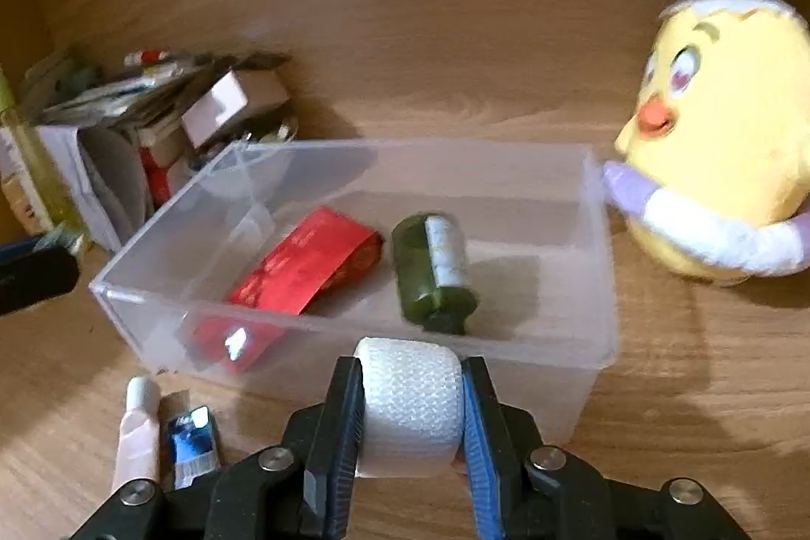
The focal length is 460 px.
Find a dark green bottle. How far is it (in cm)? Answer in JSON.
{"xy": [436, 272], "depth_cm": 23.0}
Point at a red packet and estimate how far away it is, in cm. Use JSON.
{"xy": [303, 265], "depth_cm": 28.6}
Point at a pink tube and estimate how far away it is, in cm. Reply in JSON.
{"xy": [136, 432], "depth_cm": 20.3}
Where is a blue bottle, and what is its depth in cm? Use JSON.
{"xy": [192, 443], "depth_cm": 21.0}
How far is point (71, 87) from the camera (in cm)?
40.8
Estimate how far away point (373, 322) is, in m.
0.272
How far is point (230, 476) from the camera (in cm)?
7.1
